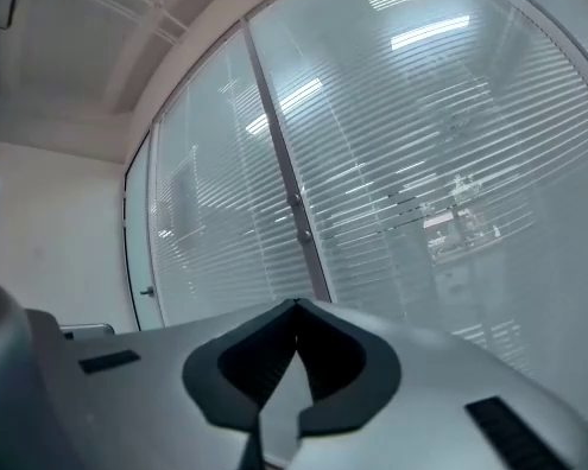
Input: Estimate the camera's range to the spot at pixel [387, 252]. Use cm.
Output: 38 cm.
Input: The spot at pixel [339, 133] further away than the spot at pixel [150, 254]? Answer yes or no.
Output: No.
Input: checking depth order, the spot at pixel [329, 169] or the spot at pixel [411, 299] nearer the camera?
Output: The spot at pixel [411, 299].
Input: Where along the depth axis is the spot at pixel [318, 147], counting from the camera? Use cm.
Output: 45 cm.
